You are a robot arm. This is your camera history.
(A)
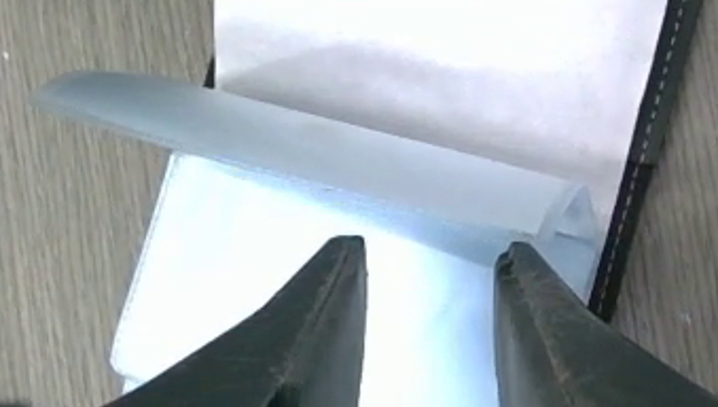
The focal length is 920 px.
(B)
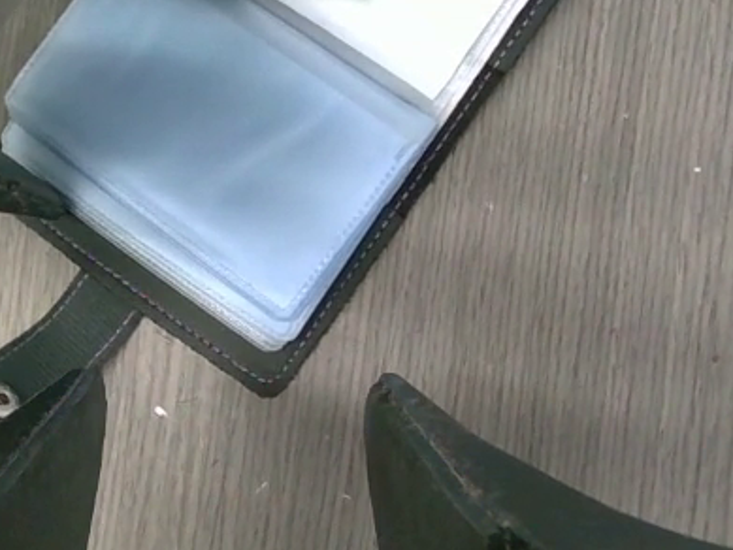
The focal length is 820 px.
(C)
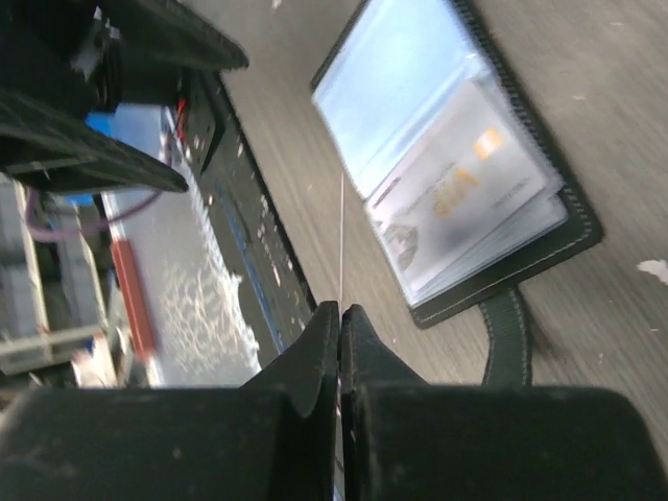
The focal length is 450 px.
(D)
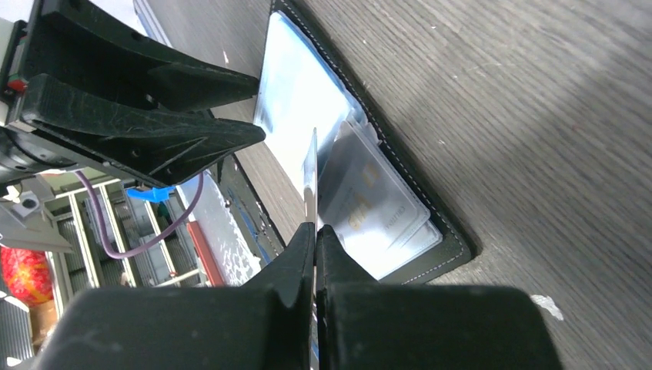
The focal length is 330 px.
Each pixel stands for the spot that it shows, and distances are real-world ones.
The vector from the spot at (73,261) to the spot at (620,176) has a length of 4163 mm.
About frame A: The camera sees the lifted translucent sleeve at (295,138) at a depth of 186 mm.
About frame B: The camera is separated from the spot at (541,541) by 75 mm.
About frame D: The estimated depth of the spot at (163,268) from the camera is 3425 mm.
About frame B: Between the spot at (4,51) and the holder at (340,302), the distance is 117 mm.
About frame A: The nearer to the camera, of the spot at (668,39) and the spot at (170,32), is the spot at (668,39).
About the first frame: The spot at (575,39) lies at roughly 179 mm from the camera.
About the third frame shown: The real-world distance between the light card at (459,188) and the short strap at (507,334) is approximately 63 mm.
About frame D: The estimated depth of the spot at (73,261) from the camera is 3246 mm.
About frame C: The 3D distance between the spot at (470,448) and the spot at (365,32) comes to 224 mm.
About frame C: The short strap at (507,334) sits 180 mm from the camera.
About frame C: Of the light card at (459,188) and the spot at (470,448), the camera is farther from the light card at (459,188).
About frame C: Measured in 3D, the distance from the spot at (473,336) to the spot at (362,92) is 132 mm.
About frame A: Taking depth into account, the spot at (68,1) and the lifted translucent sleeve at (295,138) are 85 mm apart.
